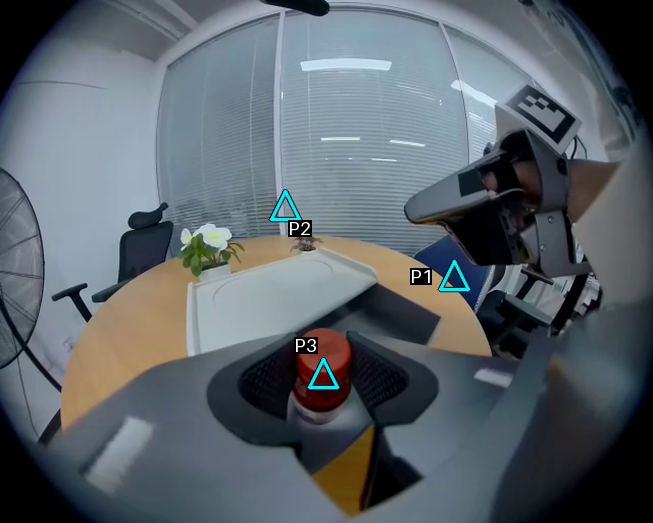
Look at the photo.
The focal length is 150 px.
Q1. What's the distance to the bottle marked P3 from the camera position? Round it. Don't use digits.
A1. Two inches.

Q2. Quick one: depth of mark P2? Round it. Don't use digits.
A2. Thirty-two inches.

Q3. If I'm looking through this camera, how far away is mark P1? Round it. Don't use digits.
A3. Twenty inches.

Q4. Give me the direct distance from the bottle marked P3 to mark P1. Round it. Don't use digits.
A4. Twenty-eight inches.

